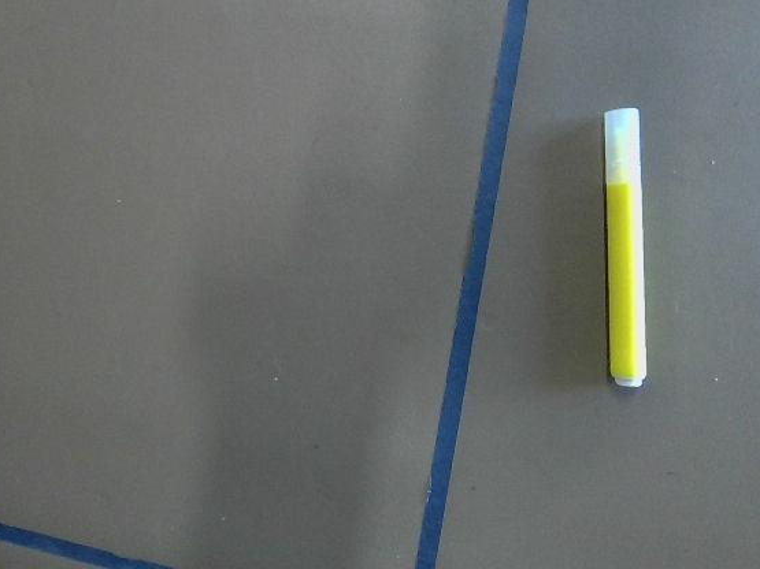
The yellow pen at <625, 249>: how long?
5.2 inches

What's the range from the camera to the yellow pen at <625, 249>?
11.9 inches

